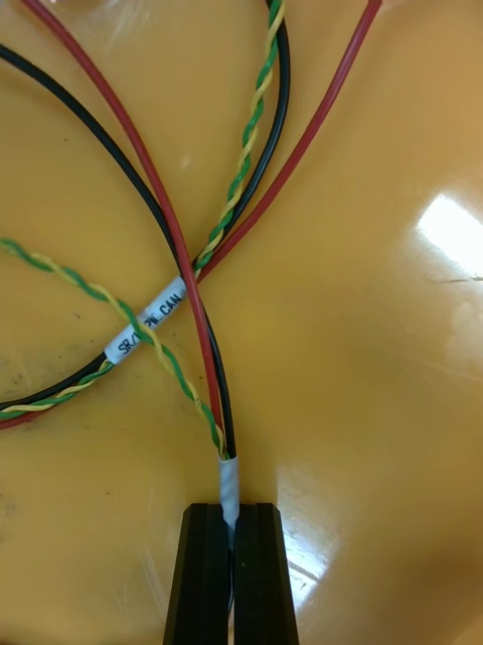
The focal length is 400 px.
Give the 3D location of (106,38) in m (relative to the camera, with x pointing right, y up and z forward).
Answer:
(-0.022, 0.050, 0.070)

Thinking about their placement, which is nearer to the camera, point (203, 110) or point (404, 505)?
point (203, 110)

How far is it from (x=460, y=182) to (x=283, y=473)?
7.5 cm

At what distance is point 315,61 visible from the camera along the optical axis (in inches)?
2.81

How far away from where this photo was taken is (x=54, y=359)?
0.087 meters

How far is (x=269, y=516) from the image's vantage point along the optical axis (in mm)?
94

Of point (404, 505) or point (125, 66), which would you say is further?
point (404, 505)

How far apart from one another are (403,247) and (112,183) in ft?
0.196

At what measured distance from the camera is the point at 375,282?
0.274 feet

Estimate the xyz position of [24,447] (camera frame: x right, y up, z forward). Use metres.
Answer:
(-0.049, -0.030, 0.094)

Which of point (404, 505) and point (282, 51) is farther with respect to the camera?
point (404, 505)

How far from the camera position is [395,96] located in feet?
0.241

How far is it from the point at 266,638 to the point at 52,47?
0.365ft

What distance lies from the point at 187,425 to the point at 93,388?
0.023 meters

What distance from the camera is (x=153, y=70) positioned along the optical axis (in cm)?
7.1

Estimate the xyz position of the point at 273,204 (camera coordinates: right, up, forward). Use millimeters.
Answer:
(8, 23, 79)

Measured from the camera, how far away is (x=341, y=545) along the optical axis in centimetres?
10.4

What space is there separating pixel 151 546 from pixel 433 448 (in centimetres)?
7.6

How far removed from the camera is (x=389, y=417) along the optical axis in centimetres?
9.3

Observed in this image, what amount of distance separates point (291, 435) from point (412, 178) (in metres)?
0.061

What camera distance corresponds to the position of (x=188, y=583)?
7.9 cm
